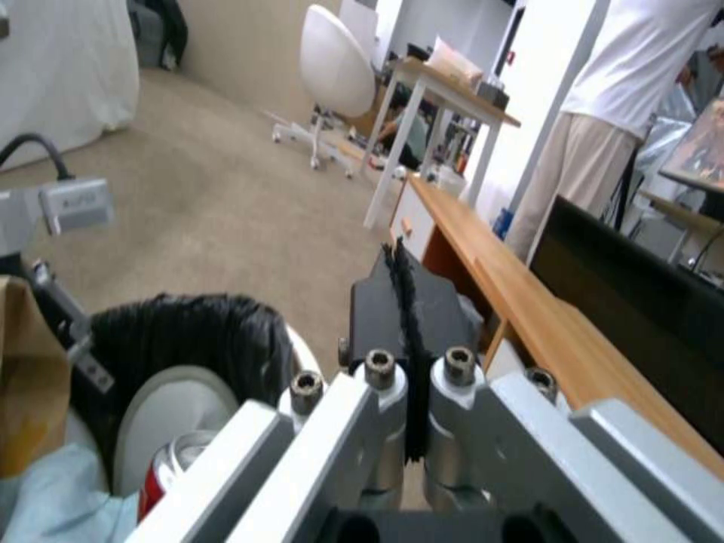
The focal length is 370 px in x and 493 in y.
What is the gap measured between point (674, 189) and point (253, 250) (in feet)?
7.008

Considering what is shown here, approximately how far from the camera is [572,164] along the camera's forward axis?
1.562 meters

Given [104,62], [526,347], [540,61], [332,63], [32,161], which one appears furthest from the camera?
[540,61]

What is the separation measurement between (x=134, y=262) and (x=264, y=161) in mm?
1385

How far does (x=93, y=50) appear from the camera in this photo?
4.578 ft

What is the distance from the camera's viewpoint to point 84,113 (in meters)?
1.388

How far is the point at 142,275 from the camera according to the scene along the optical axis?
100.2 centimetres

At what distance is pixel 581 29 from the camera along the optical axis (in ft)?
9.069

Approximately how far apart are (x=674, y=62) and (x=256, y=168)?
1.933 m

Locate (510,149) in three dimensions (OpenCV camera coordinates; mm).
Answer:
(1358, -842, 3343)

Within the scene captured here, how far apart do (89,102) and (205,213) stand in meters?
0.536

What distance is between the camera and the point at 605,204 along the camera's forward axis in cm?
154.5

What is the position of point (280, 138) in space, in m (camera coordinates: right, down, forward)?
(-0.655, -0.824, 3.004)

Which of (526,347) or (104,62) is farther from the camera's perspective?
(104,62)

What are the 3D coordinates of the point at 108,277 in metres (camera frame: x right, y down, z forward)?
(-0.646, 0.009, 0.939)

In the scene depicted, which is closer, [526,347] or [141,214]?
[526,347]

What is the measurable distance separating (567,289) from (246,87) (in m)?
3.187

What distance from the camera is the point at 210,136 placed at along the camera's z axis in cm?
223.5

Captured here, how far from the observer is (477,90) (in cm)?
206.6

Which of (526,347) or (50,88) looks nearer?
(526,347)

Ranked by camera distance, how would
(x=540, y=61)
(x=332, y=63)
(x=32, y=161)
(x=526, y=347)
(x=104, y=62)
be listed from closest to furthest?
(x=526, y=347) → (x=32, y=161) → (x=104, y=62) → (x=332, y=63) → (x=540, y=61)

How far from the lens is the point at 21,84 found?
3.630 ft

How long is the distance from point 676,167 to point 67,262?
2.561 metres
